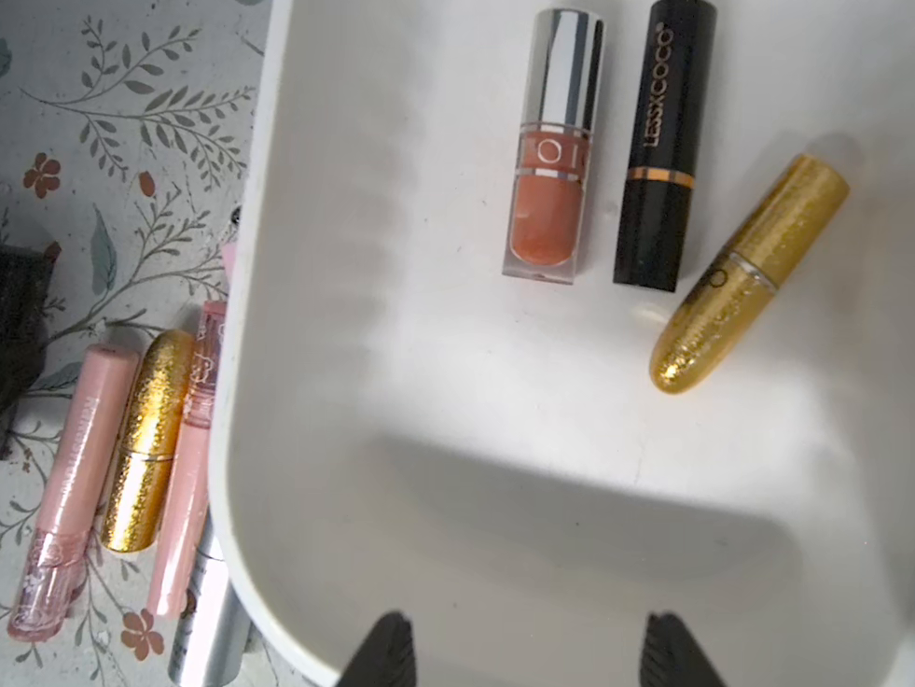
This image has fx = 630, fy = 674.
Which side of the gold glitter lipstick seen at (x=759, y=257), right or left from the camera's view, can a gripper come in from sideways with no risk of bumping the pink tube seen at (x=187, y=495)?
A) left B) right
B) right

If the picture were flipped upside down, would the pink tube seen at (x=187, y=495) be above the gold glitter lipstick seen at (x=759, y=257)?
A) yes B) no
A) yes

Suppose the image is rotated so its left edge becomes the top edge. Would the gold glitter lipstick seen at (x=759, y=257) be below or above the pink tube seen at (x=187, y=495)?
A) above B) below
B) below

